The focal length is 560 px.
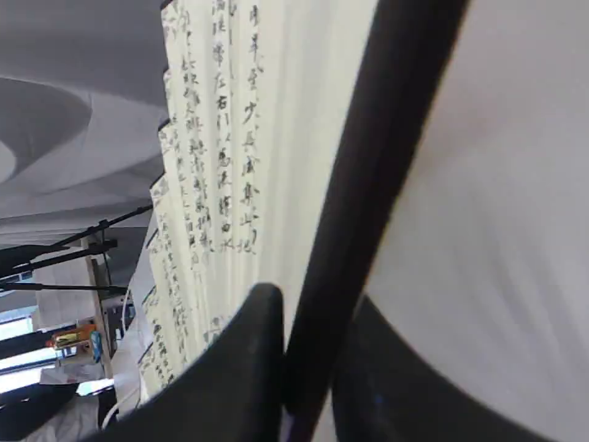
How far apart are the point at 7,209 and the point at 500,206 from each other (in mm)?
2628

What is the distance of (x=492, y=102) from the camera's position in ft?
0.556

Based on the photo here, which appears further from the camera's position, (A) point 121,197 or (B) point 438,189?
(A) point 121,197

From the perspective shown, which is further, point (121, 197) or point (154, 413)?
point (121, 197)

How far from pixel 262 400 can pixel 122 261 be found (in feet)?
8.943

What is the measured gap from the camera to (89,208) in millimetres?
2667

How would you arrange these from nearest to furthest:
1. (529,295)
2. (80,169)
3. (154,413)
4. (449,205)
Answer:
(154,413), (529,295), (449,205), (80,169)

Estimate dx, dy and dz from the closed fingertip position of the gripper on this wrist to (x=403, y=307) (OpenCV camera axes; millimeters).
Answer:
(42, 13, 111)

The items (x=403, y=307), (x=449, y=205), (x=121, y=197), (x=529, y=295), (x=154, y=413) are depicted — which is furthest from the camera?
(x=121, y=197)

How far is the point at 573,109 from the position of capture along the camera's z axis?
0.478ft

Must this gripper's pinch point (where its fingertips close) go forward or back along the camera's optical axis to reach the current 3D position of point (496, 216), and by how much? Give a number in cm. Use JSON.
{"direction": "forward", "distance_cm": 5.4}

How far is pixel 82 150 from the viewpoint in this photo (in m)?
2.231

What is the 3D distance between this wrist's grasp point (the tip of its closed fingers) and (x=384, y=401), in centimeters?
5.1

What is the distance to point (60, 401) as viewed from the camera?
314.3 cm

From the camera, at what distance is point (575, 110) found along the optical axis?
145mm

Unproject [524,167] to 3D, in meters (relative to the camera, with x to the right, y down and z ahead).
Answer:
(0.068, -0.016, 0.163)

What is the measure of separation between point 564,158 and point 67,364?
3.023 metres

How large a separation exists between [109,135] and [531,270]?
86.25 inches

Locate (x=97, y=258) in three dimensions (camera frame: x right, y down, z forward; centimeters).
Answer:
(-91.9, 17.1, 265.3)

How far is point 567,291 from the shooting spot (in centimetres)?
16.1

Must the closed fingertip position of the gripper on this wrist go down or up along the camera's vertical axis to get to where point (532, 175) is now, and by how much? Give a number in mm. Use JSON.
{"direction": "up", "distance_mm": 36}

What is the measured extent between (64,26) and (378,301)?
5.372 ft

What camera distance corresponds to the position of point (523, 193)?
165 millimetres

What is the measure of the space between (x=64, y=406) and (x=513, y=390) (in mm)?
3358

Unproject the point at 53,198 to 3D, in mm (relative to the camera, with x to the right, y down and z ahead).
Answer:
(-1059, -100, 2494)

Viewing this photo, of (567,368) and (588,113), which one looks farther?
(567,368)

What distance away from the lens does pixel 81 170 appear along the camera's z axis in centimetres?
235.7
